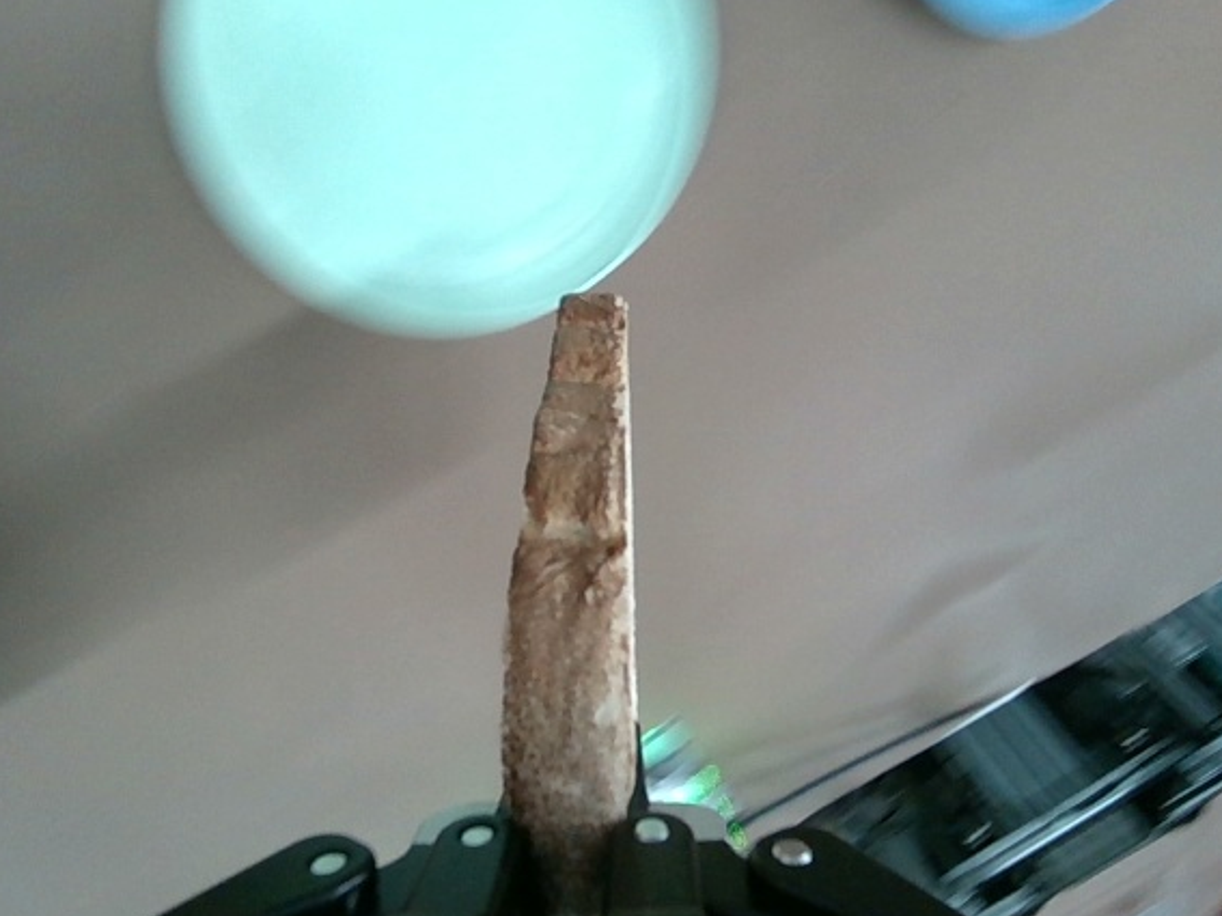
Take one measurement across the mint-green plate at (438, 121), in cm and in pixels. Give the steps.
Physical span ≈ 21.6 cm
Edges: (173, 131), (705, 131)
Apparent span = 705 − 173 = 532 px
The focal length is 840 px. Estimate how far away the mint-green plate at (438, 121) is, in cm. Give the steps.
Distance from the camera = focal length × physical span / apparent span = 840 × 21.6 / 532 = 34.1 cm
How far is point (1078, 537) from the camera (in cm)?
70.3
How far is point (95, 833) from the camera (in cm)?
51.3
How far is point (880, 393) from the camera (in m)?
0.528
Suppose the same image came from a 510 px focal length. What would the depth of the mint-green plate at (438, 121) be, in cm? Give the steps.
Distance from the camera = focal length × physical span / apparent span = 510 × 21.6 / 532 = 20.7 cm
